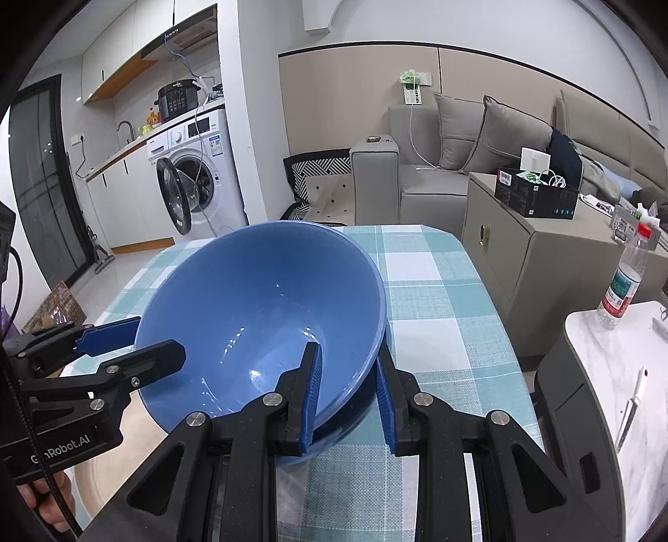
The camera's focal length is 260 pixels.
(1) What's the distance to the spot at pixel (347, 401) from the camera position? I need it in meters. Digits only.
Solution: 0.101
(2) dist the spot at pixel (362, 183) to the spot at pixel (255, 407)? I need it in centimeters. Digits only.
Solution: 98.5
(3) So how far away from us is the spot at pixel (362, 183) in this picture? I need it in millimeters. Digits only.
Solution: 942
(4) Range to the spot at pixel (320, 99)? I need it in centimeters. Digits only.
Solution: 132.9
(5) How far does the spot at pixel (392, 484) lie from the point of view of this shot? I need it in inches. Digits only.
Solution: 6.0
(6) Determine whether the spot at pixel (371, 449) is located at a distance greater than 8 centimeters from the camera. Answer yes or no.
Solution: yes
